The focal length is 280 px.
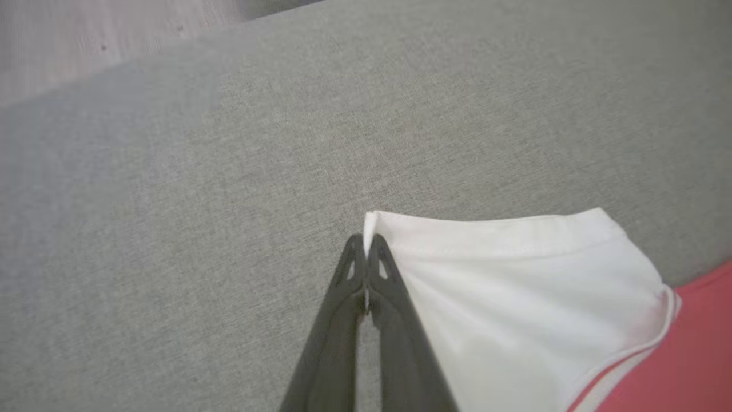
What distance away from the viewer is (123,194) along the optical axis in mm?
141

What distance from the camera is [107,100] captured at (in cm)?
15.8

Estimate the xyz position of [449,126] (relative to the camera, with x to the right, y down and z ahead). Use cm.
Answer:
(4.7, -5.1, 15.7)

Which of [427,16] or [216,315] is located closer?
[216,315]

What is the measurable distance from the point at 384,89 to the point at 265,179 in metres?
0.085

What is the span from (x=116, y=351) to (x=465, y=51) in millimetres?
248

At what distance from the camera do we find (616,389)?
0.127m

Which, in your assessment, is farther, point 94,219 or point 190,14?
point 190,14

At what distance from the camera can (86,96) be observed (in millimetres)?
159

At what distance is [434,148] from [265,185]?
0.305ft

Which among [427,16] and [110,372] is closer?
[110,372]

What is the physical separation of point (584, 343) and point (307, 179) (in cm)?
16.1

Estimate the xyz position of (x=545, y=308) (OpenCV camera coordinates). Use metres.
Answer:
(0.088, 0.044, 0.134)

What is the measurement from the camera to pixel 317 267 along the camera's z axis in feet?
0.448

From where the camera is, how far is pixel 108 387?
0.399ft

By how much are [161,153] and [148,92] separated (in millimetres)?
44

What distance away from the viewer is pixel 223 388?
0.124 metres

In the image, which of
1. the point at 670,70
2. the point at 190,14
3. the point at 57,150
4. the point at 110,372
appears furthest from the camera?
the point at 190,14

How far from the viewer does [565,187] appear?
0.152m

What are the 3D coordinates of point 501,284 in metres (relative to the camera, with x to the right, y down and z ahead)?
(0.066, 0.032, 0.135)

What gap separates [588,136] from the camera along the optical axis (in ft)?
0.524

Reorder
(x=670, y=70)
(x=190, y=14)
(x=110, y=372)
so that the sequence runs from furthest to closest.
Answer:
(x=190, y=14)
(x=670, y=70)
(x=110, y=372)

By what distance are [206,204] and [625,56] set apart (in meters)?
0.277
